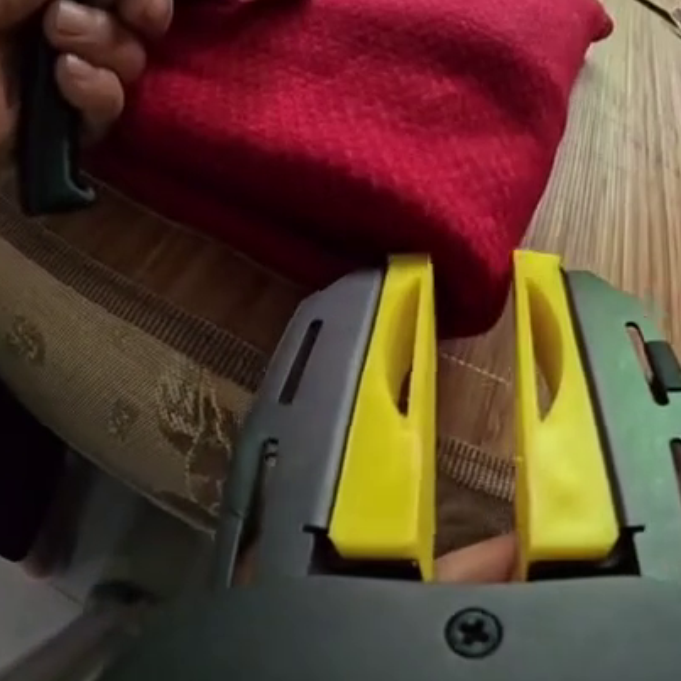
the point at 119,207 camera distance (centimeters):
20.9
camera range to the point at 622,507 (centimeters):
5.9
shallower of the point at 61,259 and the point at 157,477:
point at 61,259
